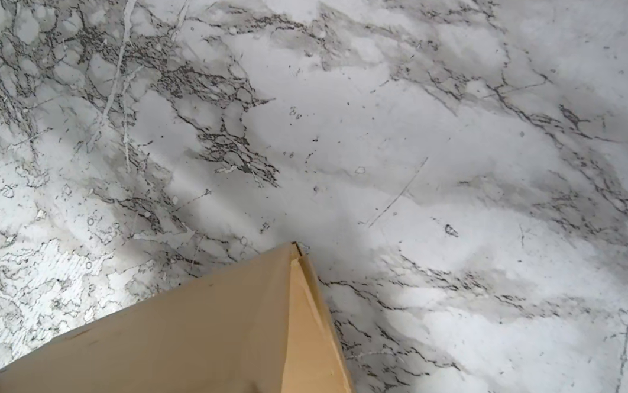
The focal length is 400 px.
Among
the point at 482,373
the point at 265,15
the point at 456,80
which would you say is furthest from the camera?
the point at 265,15

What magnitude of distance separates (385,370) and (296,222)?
0.335 ft

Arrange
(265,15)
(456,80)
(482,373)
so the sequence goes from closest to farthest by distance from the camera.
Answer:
1. (482,373)
2. (456,80)
3. (265,15)

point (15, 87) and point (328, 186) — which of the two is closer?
point (328, 186)

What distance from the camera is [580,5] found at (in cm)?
27.2

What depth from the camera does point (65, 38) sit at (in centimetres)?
31.5

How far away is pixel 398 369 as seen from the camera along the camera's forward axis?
246mm

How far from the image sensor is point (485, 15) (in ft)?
0.91

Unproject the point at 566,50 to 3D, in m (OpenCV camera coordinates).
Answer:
(0.152, -0.083, 0.268)

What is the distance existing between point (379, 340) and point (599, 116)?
18.0 cm

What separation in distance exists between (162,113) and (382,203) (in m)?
0.17

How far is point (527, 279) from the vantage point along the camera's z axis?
248mm

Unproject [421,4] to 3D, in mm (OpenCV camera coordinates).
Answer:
(70, -120, 284)

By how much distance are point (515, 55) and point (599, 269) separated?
129 mm

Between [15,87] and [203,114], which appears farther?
[15,87]

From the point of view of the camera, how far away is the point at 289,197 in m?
0.27

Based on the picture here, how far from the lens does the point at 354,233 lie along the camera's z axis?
10.35 inches

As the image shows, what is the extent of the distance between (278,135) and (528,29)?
0.557ft

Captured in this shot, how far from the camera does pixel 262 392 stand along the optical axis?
0.311 ft

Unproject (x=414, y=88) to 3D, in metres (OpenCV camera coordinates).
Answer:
(0.064, -0.066, 0.275)

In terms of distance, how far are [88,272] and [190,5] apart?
0.21m

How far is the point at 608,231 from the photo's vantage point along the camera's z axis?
248 mm

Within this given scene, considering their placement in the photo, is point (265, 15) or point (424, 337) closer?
point (424, 337)
